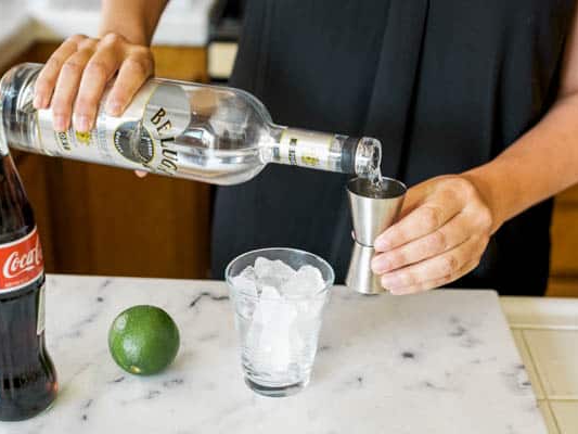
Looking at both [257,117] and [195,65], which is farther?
[195,65]

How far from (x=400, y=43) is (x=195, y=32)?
0.81 metres

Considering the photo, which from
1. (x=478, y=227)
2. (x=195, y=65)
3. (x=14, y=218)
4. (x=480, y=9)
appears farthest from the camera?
(x=195, y=65)

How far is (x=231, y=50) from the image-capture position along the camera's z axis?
186 cm

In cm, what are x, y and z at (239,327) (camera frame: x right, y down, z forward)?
(-5, 10, 84)

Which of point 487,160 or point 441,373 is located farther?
point 487,160

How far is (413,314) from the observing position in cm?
97

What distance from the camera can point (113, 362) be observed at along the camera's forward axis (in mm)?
872

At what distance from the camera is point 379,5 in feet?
3.71

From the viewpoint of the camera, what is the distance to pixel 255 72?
3.97 ft

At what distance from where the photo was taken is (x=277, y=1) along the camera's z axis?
117cm

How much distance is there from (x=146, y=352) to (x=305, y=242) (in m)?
0.48

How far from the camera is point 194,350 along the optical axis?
896mm

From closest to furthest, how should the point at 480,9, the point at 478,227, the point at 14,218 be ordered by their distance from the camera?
the point at 14,218 → the point at 478,227 → the point at 480,9

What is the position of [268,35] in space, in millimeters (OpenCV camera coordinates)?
(-28, -244, 1190)

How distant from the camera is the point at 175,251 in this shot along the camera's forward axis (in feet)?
7.03

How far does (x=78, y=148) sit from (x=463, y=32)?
1.69 feet

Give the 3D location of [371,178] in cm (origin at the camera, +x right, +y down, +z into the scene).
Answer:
(8, -4, 82)

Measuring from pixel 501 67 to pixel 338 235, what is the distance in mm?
316

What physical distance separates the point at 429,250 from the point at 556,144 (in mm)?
328

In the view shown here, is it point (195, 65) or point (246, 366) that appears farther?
point (195, 65)

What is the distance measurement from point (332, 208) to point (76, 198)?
3.24 feet

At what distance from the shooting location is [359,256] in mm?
849
